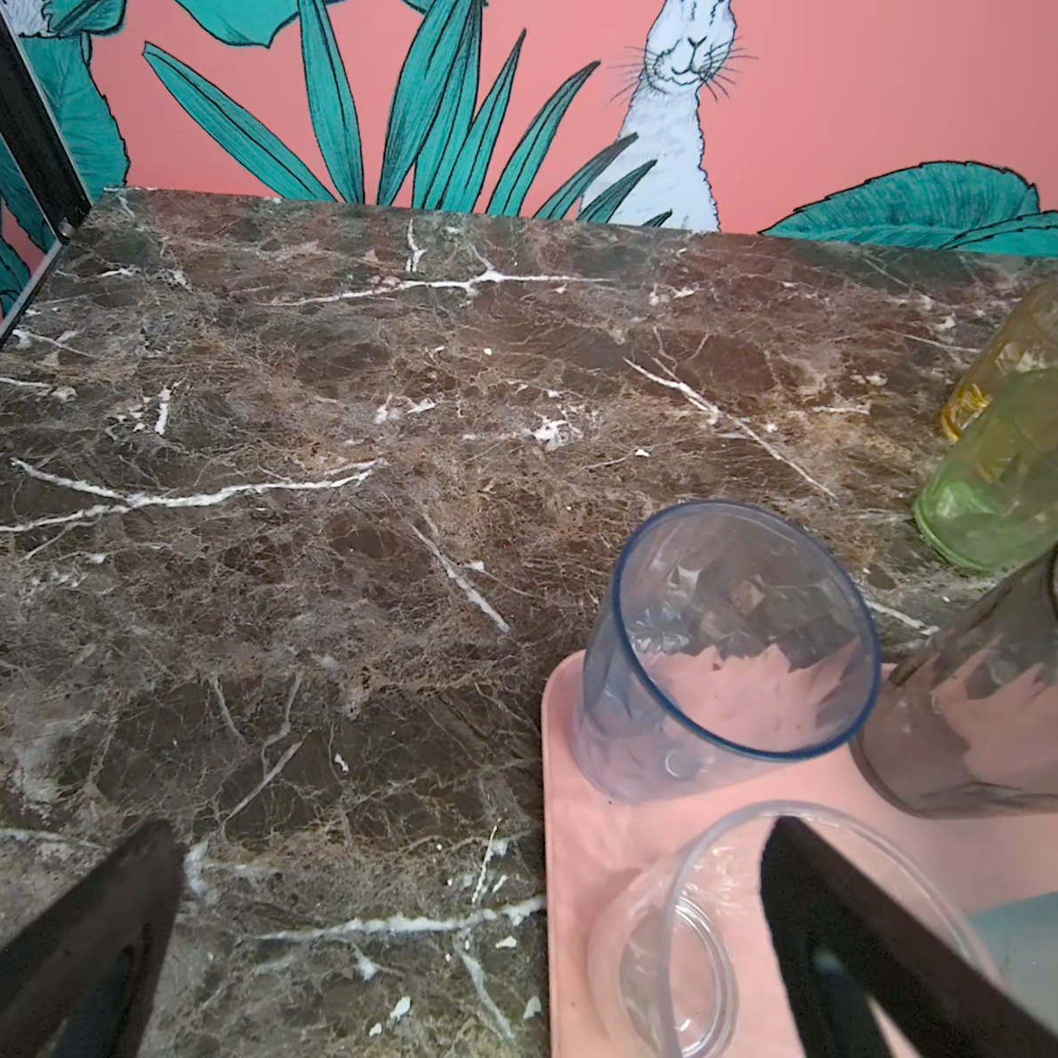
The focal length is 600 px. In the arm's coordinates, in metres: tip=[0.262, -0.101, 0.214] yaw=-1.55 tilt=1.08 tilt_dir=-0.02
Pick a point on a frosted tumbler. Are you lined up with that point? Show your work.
Frosted tumbler: at (685, 725)
Spot straight below the gripper: (425, 923)
Gap right in the picture: about 0.068 m
Gap up in the picture: about 0.038 m
Picture right, in the arm's axes = (cos(yaw), sin(yaw)) = (cos(-1.55), sin(-1.55)) = (0.021, -1.000)
Picture up, in the arm's axes = (-sin(yaw), cos(yaw)) = (1.000, 0.021)
Move = gap right * picture right + gap up * picture up = 0.068 * (0.021, -1.000) + 0.038 * (1.000, 0.021) = (0.039, -0.067) m
Target = tip + move = (0.262, -0.101) + (0.039, -0.067) = (0.301, -0.168) m
Length of the move = sqrt(0.039^2 + (-0.067)^2) = 0.078 m
Lined up (within 0.02 m)? 0.078 >= 0.02, so no
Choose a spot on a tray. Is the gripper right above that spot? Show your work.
Tray: at (990, 861)
Spot straight below the gripper: (425, 923)
Gap right in the picture: about 0.269 m
Gap up in the picture: about 0.021 m
Picture right, in the arm's axes = (cos(yaw), sin(yaw)) = (cos(-1.55), sin(-1.55)) = (0.021, -1.000)
Picture up, in the arm's axes = (-sin(yaw), cos(yaw)) = (1.000, 0.021)
Move = gap right * picture right + gap up * picture up = 0.269 * (0.021, -1.000) + 0.021 * (1.000, 0.021) = (0.027, -0.269) m
Target = tip + move = (0.262, -0.101) + (0.027, -0.269) = (0.289, -0.370) m
Length of the move = sqrt(0.027^2 + (-0.269)^2) = 0.270 m
Lined up (within 0.02 m)? 0.270 >= 0.02, so no
